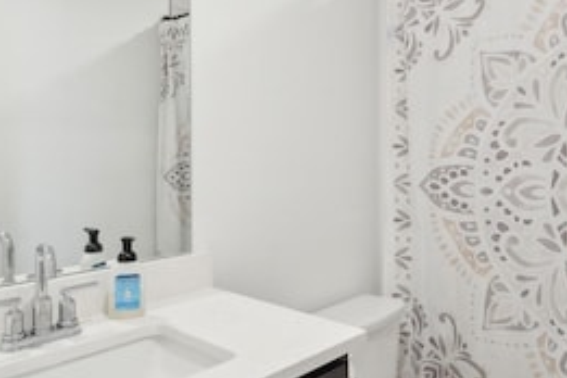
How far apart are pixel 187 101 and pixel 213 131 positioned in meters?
0.12

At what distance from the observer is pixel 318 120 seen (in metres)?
1.86

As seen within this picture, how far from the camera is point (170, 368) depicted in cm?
119

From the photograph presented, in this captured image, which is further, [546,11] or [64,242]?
[546,11]

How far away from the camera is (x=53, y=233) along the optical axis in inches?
50.6

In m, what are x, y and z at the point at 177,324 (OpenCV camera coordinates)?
(-0.23, 0.30, 1.22)

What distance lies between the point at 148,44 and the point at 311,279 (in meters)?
0.94

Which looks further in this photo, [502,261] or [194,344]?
[502,261]

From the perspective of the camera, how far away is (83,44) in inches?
52.4

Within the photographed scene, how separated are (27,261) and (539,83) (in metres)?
1.48

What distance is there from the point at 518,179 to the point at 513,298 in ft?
1.25

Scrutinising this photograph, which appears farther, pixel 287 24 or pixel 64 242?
pixel 287 24

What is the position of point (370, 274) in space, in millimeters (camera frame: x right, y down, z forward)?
(353, 332, 2090)

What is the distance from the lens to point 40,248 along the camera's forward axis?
1185 mm

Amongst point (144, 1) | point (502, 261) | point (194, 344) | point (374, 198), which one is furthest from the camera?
point (374, 198)

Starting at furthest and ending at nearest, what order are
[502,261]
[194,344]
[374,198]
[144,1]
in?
[374,198]
[502,261]
[144,1]
[194,344]

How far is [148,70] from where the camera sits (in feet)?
4.74

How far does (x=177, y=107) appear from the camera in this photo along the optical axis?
4.86ft

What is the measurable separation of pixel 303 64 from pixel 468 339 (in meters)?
1.09

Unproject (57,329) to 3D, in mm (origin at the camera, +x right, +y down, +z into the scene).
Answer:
(-468, 290, 1165)

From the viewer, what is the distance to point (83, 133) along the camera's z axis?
1344 millimetres

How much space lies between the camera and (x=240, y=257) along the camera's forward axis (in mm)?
1629

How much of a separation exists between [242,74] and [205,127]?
214 millimetres
